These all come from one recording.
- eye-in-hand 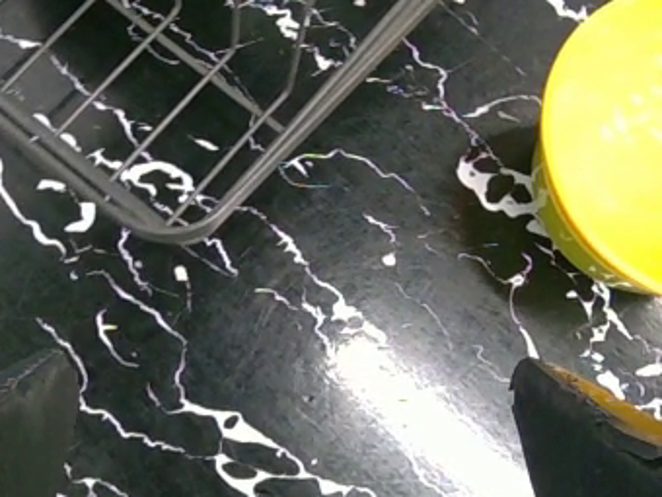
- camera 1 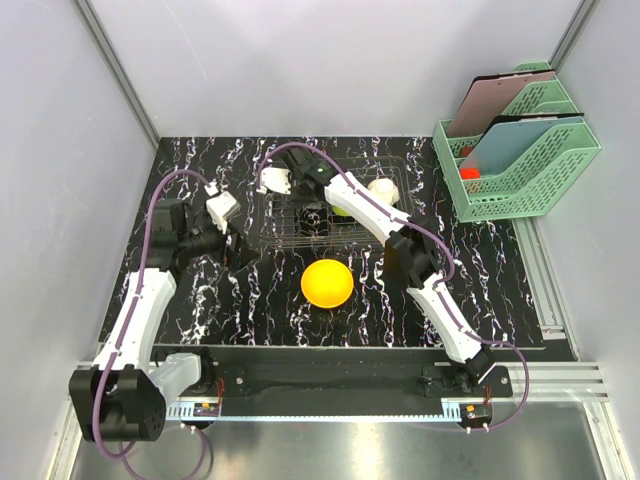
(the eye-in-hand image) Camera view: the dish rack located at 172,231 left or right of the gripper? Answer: Left
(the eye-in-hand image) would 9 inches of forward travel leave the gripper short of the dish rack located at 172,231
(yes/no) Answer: No
